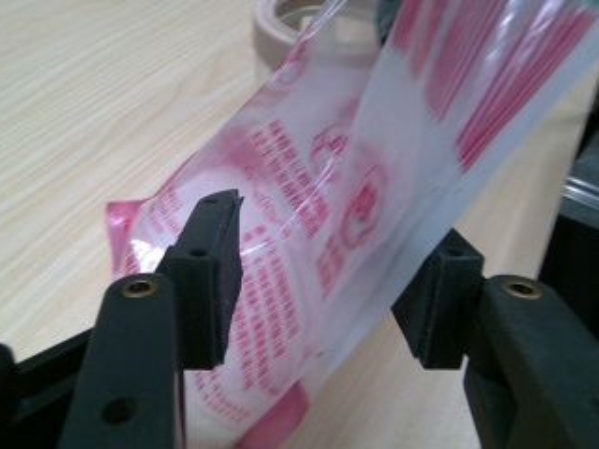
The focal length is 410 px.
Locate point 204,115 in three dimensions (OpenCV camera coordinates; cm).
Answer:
(-6.6, -7.7, 28.2)

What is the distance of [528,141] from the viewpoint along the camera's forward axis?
0.279 metres

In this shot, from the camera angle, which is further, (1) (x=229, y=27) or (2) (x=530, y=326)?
(1) (x=229, y=27)

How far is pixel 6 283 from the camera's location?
7.55 inches

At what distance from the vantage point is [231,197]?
0.101 meters

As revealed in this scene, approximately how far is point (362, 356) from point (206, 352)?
0.112m

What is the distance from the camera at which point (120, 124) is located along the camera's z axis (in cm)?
27.1

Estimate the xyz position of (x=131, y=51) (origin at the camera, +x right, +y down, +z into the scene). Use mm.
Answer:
(-140, -144, 331)

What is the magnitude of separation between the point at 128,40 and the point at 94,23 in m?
0.048

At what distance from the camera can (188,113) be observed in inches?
11.09

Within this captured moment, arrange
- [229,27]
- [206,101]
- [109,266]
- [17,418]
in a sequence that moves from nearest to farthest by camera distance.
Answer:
[17,418]
[109,266]
[206,101]
[229,27]

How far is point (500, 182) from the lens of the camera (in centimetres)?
25.2

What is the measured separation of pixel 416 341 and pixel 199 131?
0.222 metres

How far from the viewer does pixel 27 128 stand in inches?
10.42

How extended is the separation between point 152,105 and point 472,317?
0.268 metres

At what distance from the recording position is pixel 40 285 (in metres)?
0.192

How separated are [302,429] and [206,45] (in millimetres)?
306

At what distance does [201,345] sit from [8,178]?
22.4 centimetres

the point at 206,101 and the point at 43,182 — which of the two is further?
the point at 206,101

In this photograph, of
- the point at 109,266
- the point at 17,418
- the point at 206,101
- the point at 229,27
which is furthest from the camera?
the point at 229,27

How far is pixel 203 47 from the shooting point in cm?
33.8

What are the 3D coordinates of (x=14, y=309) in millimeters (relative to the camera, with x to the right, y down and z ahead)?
(-134, 40, 183)

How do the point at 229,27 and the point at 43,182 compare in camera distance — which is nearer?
the point at 43,182
